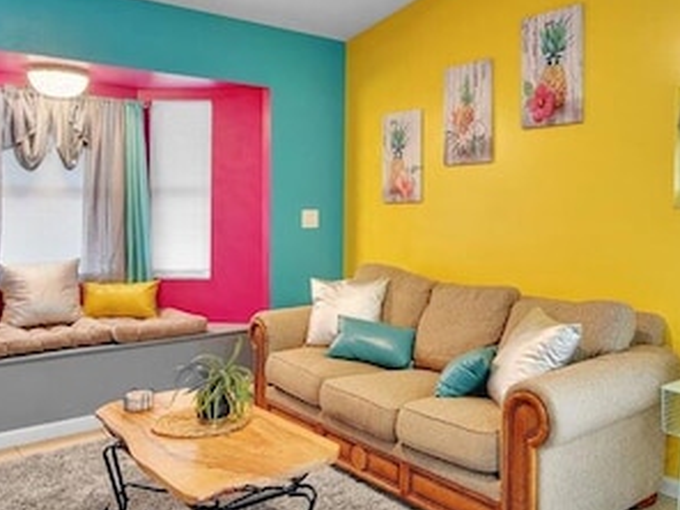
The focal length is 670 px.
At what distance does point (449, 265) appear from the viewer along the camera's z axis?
4202 mm

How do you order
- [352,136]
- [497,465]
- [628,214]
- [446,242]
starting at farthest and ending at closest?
1. [352,136]
2. [446,242]
3. [628,214]
4. [497,465]

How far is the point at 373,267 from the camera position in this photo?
4489mm

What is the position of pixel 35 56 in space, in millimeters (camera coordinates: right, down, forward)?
(-1628, -1111, 4010)

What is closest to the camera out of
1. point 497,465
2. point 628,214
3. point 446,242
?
point 497,465

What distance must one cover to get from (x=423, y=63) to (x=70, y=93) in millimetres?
2112

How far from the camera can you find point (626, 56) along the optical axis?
3.06 meters

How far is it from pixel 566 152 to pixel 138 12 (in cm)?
270

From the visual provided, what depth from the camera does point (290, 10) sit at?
4482 mm

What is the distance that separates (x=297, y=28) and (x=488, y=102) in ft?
5.44

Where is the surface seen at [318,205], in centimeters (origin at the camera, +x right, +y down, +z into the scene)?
(-13, -37, 504)

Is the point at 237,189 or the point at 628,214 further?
the point at 237,189

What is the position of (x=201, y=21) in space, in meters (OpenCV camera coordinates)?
(-0.86, -1.51, 4.46)

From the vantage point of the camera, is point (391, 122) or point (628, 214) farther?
point (391, 122)

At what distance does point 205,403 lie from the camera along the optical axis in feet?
9.37

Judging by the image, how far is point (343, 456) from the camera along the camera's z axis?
3.49 metres

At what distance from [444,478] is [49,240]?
334cm

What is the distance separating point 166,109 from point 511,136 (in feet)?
8.86

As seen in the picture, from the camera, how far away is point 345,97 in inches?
201

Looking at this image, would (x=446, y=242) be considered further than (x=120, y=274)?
No

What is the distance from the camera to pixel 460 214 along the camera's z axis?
4.10m

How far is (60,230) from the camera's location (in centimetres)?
500

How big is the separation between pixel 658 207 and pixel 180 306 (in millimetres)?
3571
